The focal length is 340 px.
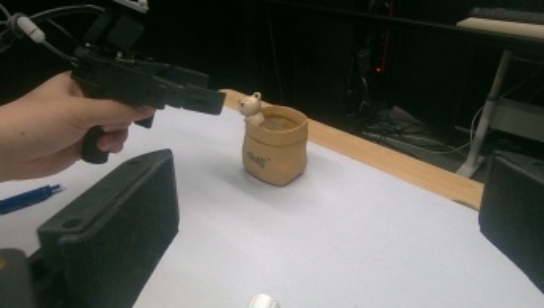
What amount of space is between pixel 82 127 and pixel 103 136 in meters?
0.041

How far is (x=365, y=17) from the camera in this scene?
1148 millimetres

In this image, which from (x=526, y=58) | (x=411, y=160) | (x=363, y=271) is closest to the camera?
(x=363, y=271)

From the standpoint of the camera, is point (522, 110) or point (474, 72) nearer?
point (522, 110)

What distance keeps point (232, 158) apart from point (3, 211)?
25.8 cm

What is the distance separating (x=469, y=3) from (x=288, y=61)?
985 millimetres

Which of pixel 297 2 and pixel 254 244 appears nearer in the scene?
pixel 254 244

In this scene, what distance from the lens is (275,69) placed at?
5.195 feet

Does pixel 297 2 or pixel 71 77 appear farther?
pixel 297 2

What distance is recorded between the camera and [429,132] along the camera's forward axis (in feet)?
6.115

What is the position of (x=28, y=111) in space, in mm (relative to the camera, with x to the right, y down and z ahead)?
(-196, -34, 283)

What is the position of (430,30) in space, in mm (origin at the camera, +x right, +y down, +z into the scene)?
(499, -389, 1025)

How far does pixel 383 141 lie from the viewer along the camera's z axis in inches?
73.77

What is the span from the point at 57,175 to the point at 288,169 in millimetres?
291

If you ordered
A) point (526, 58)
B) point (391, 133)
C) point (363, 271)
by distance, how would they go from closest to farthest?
point (363, 271) → point (526, 58) → point (391, 133)

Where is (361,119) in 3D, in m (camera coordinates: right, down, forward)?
(0.539, -0.206, 1.999)

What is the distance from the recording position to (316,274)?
0.310 meters

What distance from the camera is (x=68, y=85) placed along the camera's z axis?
0.312m

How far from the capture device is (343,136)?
579 millimetres

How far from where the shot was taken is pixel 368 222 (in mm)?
368

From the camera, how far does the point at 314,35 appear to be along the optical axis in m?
1.539

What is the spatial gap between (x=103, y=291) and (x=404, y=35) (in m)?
2.097

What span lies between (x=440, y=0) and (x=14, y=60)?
188.6cm
